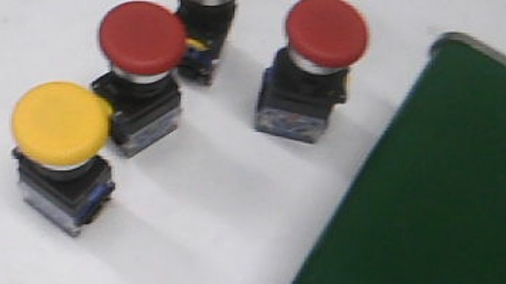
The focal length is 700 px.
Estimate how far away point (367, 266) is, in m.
0.269
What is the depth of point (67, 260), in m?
0.330
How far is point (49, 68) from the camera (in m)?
0.377
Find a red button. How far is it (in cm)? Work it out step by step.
Position in the image: (141, 36)
Opposite edges: (98, 38), (185, 38)
Size in pixels = 185 - 98 = 87 px
Actual size ~ 3.7 cm
Depth = focal length * actual size / size in pixels = 700 * 3.7 / 87 = 29.8 cm
